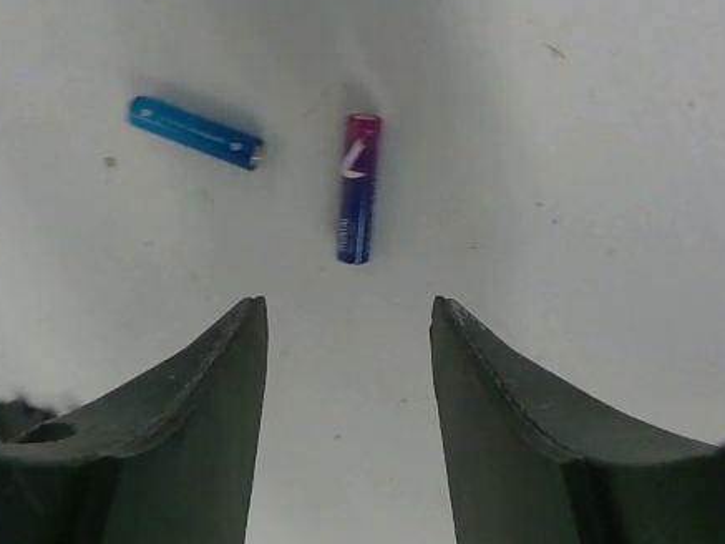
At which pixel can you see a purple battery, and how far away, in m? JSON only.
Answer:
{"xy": [359, 188], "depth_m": 0.186}

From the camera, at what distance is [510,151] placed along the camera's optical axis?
0.584ft

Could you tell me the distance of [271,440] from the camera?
0.781ft

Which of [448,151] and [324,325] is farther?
[324,325]

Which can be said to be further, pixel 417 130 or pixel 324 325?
pixel 324 325

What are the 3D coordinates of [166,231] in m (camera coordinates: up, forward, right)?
(0.014, 0.219, -0.066)

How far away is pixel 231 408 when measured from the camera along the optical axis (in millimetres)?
105

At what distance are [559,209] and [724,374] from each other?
2.64 inches

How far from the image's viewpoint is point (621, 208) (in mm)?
175

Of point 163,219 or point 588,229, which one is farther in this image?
point 163,219

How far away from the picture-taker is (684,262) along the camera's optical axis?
0.18m

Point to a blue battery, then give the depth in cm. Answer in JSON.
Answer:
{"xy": [194, 135], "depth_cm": 19.3}

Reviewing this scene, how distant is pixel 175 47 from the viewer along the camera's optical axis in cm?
19.5

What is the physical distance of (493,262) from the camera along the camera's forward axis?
7.52 inches

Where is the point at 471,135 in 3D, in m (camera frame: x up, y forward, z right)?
(0.038, 0.179, 0.030)

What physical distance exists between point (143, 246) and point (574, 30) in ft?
0.50

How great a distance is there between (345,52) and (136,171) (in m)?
0.08

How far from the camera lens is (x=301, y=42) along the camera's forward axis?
184 millimetres

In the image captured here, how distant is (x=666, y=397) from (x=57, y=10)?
8.77 inches
